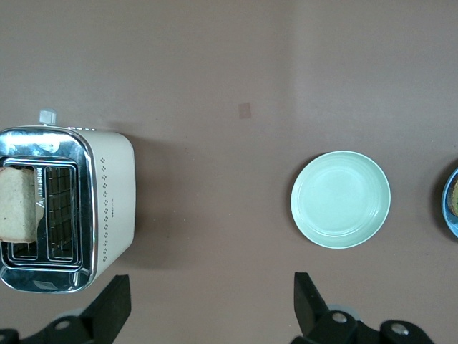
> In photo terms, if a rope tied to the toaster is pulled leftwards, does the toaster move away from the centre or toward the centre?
Away from the centre.
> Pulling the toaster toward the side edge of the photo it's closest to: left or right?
Left.
